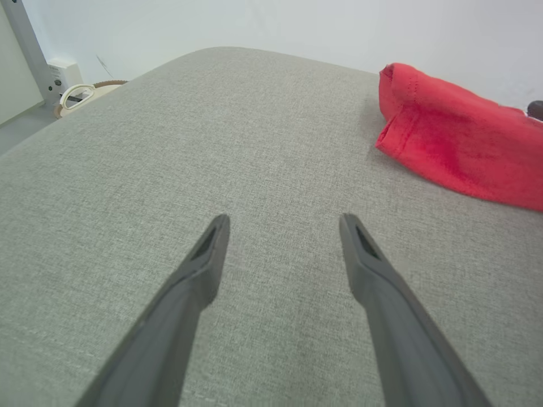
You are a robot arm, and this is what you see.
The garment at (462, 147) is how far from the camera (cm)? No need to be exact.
19 centimetres.
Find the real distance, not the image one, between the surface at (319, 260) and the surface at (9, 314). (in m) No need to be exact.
0.18 metres.
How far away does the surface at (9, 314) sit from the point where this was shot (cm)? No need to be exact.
15 centimetres.
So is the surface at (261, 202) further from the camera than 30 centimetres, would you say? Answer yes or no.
No.
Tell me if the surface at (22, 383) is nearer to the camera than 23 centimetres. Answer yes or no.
Yes.
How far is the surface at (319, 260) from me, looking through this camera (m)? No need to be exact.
0.17 metres.
